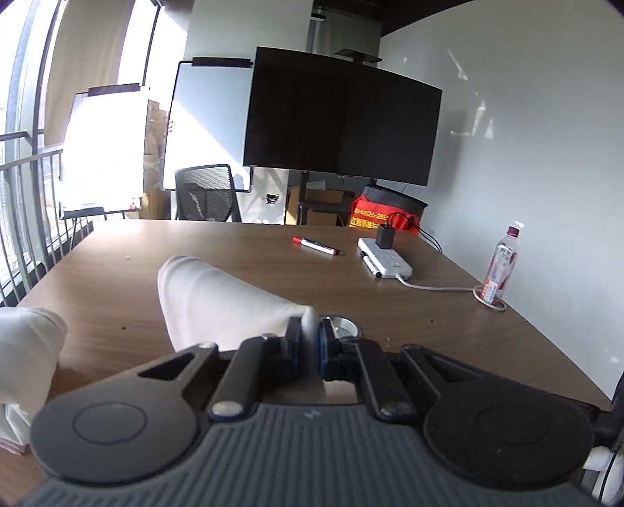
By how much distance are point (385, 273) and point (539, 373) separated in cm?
45.5

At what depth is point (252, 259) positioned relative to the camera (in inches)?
29.27

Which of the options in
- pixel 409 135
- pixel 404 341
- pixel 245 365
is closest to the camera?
pixel 245 365

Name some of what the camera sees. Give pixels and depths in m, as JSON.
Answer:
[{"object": "metal table hatch", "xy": [345, 325], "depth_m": 0.525}]

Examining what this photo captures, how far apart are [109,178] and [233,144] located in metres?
0.850

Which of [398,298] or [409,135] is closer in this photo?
[398,298]

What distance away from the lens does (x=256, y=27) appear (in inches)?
59.82

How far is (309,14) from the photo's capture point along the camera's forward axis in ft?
5.094

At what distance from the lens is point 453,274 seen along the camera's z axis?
2.643 ft

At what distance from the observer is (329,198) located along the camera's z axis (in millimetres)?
2167

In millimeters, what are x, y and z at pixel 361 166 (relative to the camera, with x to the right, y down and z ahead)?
(325, -602, 1880)

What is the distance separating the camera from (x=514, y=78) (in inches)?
56.53

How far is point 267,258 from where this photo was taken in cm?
75.6

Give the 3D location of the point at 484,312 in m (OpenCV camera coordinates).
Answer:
(0.421, 0.140, 0.612)

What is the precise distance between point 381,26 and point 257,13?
2.869 meters

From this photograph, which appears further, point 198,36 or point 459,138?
point 459,138

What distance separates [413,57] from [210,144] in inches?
103.65

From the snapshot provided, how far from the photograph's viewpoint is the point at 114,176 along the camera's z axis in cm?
145.8
